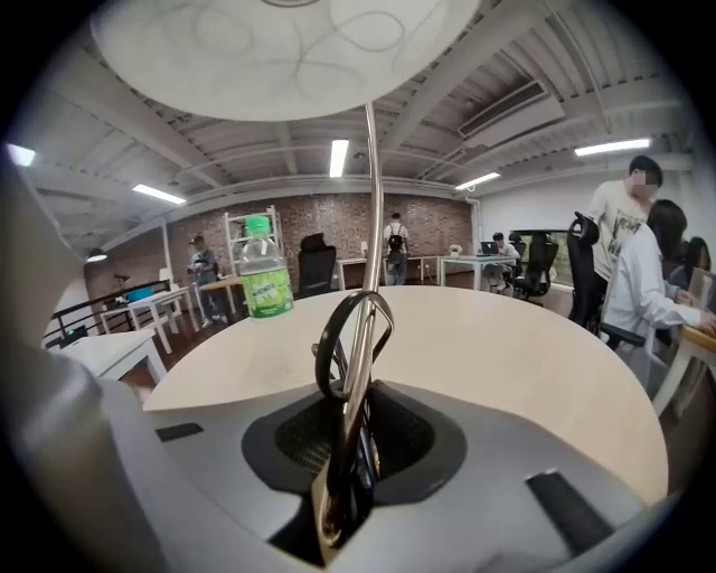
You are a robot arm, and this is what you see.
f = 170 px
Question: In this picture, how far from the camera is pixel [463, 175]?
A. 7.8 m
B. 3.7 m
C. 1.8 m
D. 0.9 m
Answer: B. 3.7 m

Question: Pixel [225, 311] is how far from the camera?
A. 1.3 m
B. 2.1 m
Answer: B. 2.1 m

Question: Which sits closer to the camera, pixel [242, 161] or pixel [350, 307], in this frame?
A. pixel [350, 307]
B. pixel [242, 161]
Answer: A. pixel [350, 307]

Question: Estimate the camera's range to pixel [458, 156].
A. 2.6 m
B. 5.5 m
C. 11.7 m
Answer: A. 2.6 m

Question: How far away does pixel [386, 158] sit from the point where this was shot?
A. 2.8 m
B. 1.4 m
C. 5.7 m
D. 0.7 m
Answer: A. 2.8 m

